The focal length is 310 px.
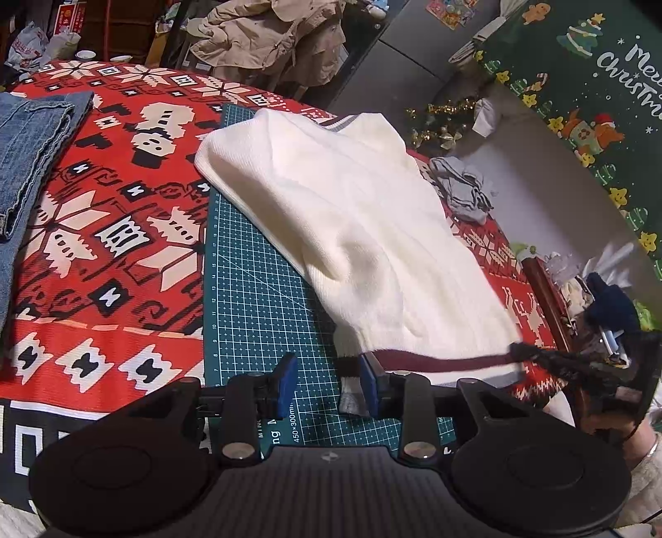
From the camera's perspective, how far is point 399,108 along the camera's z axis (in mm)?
1531

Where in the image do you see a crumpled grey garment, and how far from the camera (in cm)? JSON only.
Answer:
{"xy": [466, 186], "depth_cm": 54.4}

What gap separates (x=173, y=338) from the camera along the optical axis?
0.179 meters

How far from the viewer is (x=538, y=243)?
1.039 metres

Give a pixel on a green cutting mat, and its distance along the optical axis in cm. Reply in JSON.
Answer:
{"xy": [257, 298], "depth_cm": 22.6}

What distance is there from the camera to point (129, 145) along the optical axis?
0.234m

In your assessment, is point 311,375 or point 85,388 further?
point 311,375

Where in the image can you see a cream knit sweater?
[352, 215]

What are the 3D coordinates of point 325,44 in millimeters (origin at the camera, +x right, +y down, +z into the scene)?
(-18, -862, 826)

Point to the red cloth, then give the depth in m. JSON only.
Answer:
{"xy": [112, 232], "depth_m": 0.188}

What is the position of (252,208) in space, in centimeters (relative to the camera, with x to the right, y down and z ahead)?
(-6.9, -7.3, 26.0)

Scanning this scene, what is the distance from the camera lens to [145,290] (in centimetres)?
18.3

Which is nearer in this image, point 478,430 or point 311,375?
point 478,430

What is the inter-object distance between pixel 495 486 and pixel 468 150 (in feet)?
5.532

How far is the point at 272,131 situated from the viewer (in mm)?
287

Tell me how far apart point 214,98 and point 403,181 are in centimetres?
30.8

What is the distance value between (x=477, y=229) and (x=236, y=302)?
50.8cm

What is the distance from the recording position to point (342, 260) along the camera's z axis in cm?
23.3

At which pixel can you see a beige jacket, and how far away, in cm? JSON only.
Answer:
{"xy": [269, 42], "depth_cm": 73.7}

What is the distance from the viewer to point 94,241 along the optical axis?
17.6 cm

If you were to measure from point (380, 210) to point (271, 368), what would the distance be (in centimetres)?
22.4

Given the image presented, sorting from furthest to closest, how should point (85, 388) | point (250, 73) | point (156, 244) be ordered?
1. point (250, 73)
2. point (156, 244)
3. point (85, 388)
